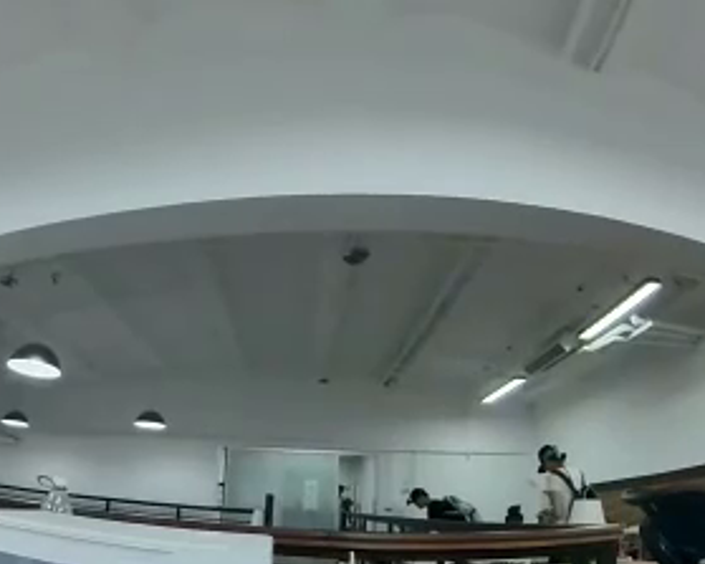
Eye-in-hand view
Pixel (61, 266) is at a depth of 2.8 m.
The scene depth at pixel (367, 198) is 1.5 m.
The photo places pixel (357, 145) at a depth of 1.6 m.
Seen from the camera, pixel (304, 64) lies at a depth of 1.9 m.
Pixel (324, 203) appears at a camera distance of 1.5 m.
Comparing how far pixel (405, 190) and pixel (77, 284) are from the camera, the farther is pixel (77, 284).
